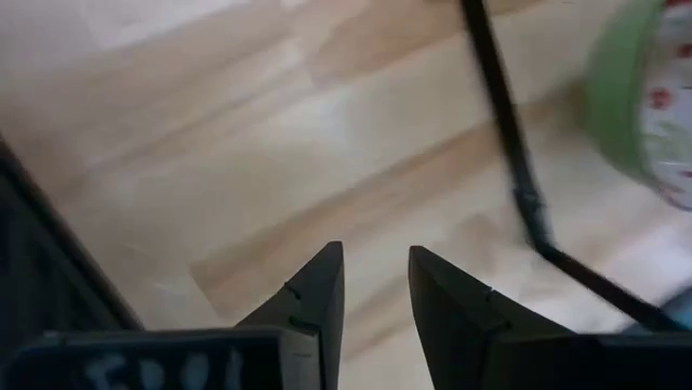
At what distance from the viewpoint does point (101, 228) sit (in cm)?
14.3

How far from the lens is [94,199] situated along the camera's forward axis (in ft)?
0.460

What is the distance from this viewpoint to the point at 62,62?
0.127 m

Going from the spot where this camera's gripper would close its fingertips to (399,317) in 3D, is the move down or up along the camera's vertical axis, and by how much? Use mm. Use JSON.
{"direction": "down", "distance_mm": 47}

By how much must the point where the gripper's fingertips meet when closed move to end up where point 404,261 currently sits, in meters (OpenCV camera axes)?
(0.020, 0.014, 0.077)

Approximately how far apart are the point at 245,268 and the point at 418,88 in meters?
0.118

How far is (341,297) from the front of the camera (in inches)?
3.60

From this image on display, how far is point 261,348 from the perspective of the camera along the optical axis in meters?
0.036

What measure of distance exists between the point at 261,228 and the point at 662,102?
17.3 cm

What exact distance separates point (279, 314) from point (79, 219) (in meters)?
0.125

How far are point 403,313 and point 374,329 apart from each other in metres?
0.018

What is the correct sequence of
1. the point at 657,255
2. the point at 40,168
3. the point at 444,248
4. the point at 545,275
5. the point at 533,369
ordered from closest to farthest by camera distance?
the point at 533,369 < the point at 40,168 < the point at 444,248 < the point at 545,275 < the point at 657,255

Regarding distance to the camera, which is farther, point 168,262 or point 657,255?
point 657,255

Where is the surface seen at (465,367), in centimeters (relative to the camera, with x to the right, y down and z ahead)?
(2.3, 3.3, 6.8)

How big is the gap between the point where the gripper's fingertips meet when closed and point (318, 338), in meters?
0.051

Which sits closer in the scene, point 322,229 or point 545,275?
point 322,229

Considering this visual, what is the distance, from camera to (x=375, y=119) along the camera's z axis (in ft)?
0.538

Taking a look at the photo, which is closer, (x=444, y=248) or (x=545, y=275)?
(x=444, y=248)

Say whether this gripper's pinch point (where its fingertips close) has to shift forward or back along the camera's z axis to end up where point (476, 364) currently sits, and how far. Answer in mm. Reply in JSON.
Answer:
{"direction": "back", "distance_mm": 46}

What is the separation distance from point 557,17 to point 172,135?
0.639 ft

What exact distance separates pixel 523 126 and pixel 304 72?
120mm

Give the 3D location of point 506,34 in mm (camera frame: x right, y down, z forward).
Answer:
(78, -81, 172)

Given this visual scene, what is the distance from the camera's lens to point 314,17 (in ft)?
0.481

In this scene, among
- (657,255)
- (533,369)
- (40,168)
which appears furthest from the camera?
(657,255)

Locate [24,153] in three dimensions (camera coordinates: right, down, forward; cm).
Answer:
(-12.2, -1.7, 13.0)

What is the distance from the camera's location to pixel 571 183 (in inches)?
8.08

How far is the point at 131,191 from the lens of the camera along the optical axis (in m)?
0.143
